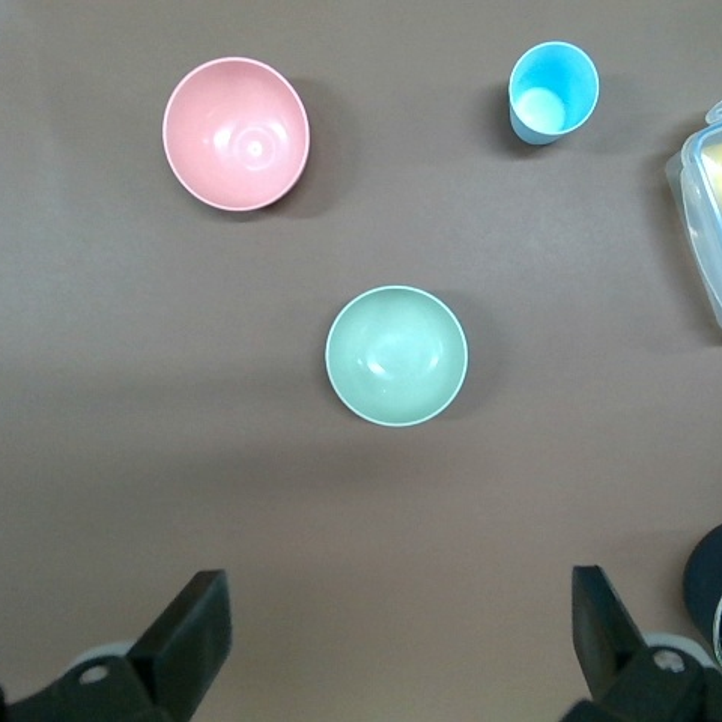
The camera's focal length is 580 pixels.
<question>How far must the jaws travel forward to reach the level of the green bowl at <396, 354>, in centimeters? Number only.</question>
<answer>44.5</answer>
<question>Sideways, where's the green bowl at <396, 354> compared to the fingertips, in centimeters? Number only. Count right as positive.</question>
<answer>-3.2</answer>
